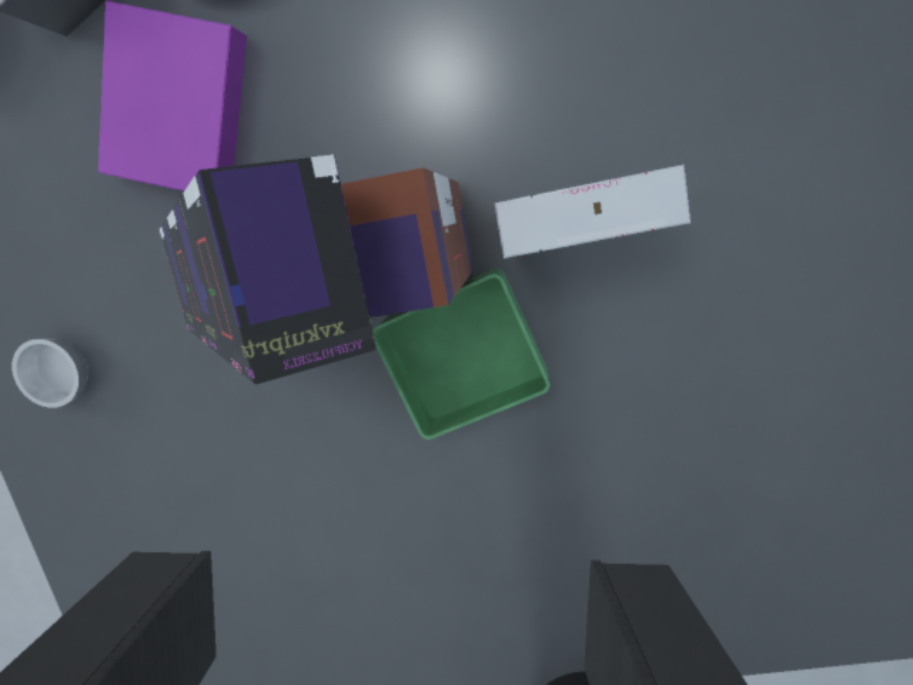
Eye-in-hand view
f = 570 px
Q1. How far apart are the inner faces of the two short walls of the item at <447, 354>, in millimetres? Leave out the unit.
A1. 86

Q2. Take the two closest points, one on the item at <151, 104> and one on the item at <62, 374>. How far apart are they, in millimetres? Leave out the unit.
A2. 126

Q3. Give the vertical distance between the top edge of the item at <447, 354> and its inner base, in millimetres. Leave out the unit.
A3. 31

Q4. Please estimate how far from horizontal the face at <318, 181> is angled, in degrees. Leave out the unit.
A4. 37

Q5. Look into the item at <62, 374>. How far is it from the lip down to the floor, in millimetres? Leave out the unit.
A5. 14

